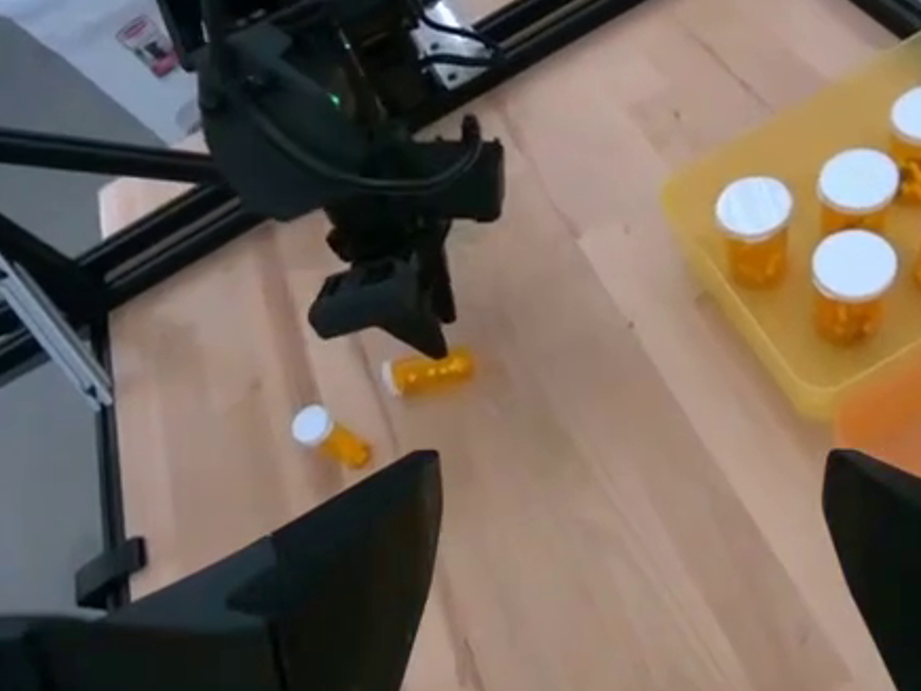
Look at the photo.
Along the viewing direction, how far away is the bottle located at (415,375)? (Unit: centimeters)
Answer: Around 49.5 centimeters.
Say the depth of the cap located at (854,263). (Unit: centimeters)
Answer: Around 38.3 centimeters.
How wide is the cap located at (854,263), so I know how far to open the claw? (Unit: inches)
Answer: Around 1.7 inches.
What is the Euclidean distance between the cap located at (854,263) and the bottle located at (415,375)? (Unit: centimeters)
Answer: Around 30.2 centimeters.
